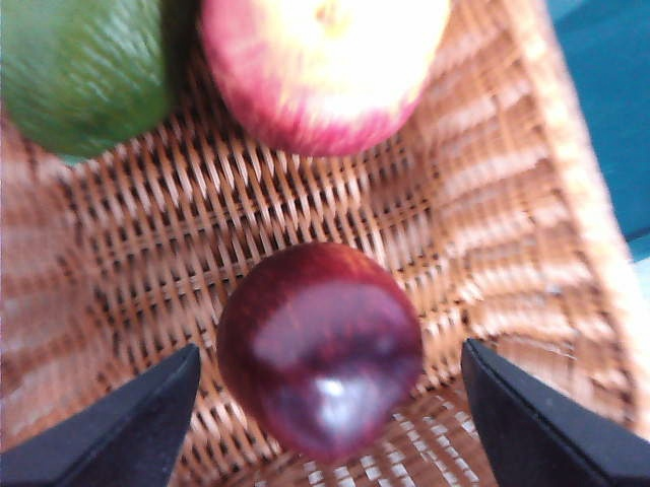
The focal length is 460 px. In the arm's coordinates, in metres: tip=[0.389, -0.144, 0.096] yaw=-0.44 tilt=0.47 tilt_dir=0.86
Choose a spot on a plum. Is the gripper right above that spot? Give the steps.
Plum: at (320, 348)
Going straight down, the gripper lands at: (336, 354)
Error right in the picture ≈ -0.004 m
Error up in the picture ≈ 0.001 m
Picture right, in the arm's axes = (cos(yaw), sin(yaw)) = (cos(-0.44), sin(-0.44)) = (0.905, -0.426)
Picture up, in the arm's axes = (-sin(yaw), cos(yaw)) = (0.426, 0.905)
Move = error right * picture right + error up * picture up = -0.004 * (0.905, -0.426) + 0.001 * (0.426, 0.905) = (-0.003, 0.003) m
Target = tip + move = (0.389, -0.144) + (-0.003, 0.003) = (0.386, -0.141) m
Length of the move = sqrt((-0.003)^2 + 0.003^2) = 0.004 m
Lined up (within 0.02 m)? 0.004 < 0.02, so yes
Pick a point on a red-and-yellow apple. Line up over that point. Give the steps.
Red-and-yellow apple: at (320, 66)
Going straight down, the gripper lands at: (336, 354)
Error right in the picture ≈ -0.005 m
Error up in the picture ≈ 0.075 m
Picture right, in the arm's axes = (cos(yaw), sin(yaw)) = (cos(-0.44), sin(-0.44)) = (0.905, -0.426)
Picture up, in the arm's axes = (-sin(yaw), cos(yaw)) = (0.426, 0.905)
Move = error right * picture right + error up * picture up = -0.005 * (0.905, -0.426) + 0.075 * (0.426, 0.905) = (0.027, 0.070) m
Target = tip + move = (0.389, -0.144) + (0.027, 0.070) = (0.416, -0.074) m
Length of the move = sqrt(0.027^2 + 0.070^2) = 0.075 m
Lined up already (within 0.02 m)? 0.075 >= 0.02, so no
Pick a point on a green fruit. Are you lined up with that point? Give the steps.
Green fruit: at (82, 71)
Going straight down, the gripper lands at: (336, 354)
Error right in the picture ≈ -0.068 m
Error up in the picture ≈ 0.077 m
Picture right, in the arm's axes = (cos(yaw), sin(yaw)) = (cos(-0.44), sin(-0.44)) = (0.905, -0.426)
Picture up, in the arm's axes = (-sin(yaw), cos(yaw)) = (0.426, 0.905)
Move = error right * picture right + error up * picture up = -0.068 * (0.905, -0.426) + 0.077 * (0.426, 0.905) = (-0.029, 0.099) m
Target = tip + move = (0.389, -0.144) + (-0.029, 0.099) = (0.360, -0.045) m
Length of the move = sqrt((-0.029)^2 + 0.099^2) = 0.103 m
Lined up (within 0.02 m)? 0.103 >= 0.02, so no
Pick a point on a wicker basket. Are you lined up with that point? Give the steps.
Wicker basket: at (488, 194)
Going straight down, the gripper lands at: (336, 354)
Error right in the picture ≈ 0.059 m
Error up in the picture ≈ 0.050 m
Picture right, in the arm's axes = (cos(yaw), sin(yaw)) = (cos(-0.44), sin(-0.44)) = (0.905, -0.426)
Picture up, in the arm's axes = (-sin(yaw), cos(yaw)) = (0.426, 0.905)
Move = error right * picture right + error up * picture up = 0.059 * (0.905, -0.426) + 0.050 * (0.426, 0.905) = (0.075, 0.020) m
Target = tip + move = (0.389, -0.144) + (0.075, 0.020) = (0.464, -0.124) m
Length of the move = sqrt(0.075^2 + 0.020^2) = 0.078 m
Lined up (within 0.02 m)? 0.078 >= 0.02, so no
